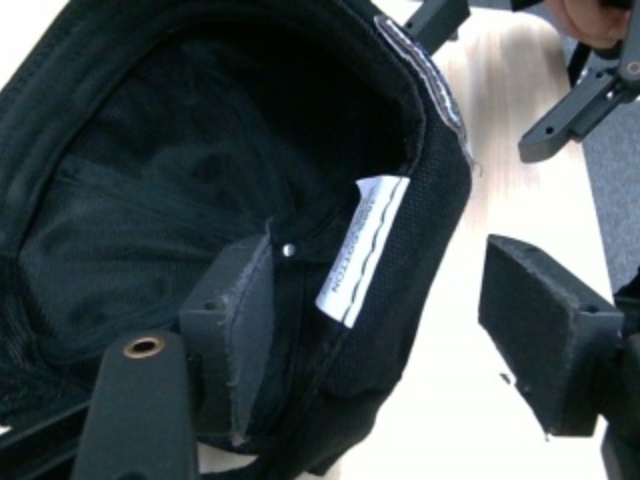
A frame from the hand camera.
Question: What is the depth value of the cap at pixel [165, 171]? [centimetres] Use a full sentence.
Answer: The cap at pixel [165, 171] appears at a camera distance of 20cm.

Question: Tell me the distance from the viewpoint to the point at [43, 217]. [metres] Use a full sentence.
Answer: The depth of the point at [43, 217] is 0.20m.

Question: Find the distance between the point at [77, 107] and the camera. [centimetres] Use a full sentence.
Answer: In this image, the depth of the point at [77, 107] is roughly 19cm.

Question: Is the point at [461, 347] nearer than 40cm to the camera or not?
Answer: Yes.

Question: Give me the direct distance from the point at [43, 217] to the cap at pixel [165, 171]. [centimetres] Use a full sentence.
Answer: The cap at pixel [165, 171] lies at a distance from the point at [43, 217] of about 6cm.

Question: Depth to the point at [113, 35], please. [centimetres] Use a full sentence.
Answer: The point at [113, 35] sits 18cm from the camera.

